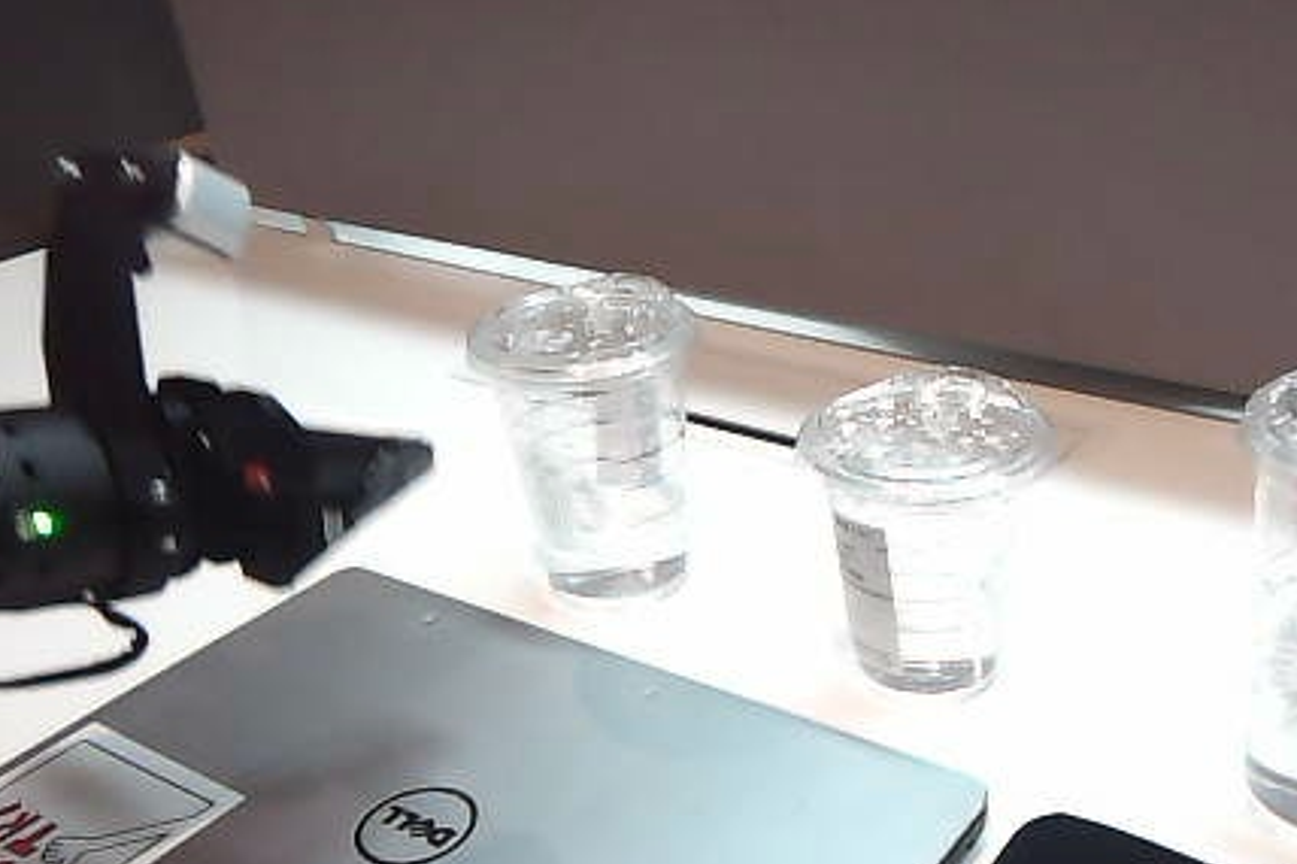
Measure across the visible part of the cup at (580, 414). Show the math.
Actual size: about 13.8 cm
Edges: (580, 280), (580, 595)
Size in pixels = 595 - 280 = 315 px
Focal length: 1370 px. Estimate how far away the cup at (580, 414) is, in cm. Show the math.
Distance from the camera = focal length * actual size / size in pixels = 1370 * 13.8 / 315 = 60.0 cm
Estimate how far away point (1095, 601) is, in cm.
60.9
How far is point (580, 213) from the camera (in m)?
0.940
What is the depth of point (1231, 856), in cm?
46.8
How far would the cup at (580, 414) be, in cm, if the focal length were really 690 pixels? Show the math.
Distance from the camera = focal length * actual size / size in pixels = 690 * 13.8 / 315 = 30.2 cm
